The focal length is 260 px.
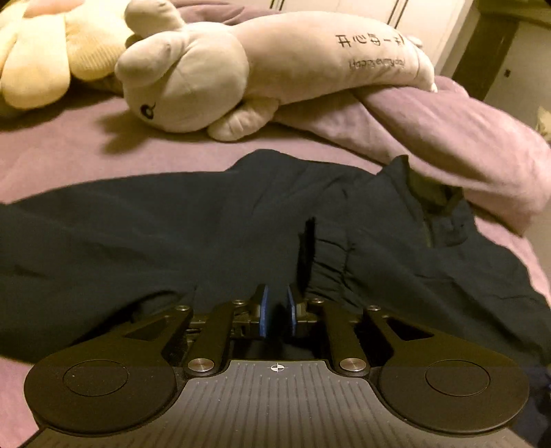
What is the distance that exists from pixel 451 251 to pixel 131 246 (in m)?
0.347

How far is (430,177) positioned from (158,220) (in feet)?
1.375

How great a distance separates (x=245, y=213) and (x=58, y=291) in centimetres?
15.3

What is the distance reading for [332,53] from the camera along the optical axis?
0.300 metres

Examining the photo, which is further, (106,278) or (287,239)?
(287,239)

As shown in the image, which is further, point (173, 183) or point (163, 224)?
point (173, 183)

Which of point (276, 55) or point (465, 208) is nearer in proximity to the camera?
point (276, 55)

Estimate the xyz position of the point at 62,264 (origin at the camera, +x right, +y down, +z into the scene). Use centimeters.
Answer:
(-14.5, 2.5, 13.3)

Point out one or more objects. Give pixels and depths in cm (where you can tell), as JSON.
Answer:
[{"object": "large dark navy garment", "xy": [172, 224], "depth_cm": 18.1}, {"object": "long grey plush toy", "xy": [214, 69], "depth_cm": 27.0}, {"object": "cream plush", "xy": [45, 52]}, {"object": "purple bed sheet", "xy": [69, 152], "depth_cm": 25.4}, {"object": "rolled purple duvet", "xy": [465, 145], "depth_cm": 35.5}]

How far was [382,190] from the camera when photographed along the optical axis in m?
0.277

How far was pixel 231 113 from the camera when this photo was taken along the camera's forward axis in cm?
34.2

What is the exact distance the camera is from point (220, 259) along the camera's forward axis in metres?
0.171

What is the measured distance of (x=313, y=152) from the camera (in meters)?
0.382

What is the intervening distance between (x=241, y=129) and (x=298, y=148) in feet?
0.300

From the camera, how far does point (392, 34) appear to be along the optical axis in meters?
0.334

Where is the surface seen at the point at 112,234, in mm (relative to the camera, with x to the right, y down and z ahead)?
(-115, 5, 159)

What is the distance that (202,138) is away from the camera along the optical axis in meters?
0.342

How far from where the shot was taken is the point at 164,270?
14.9 cm
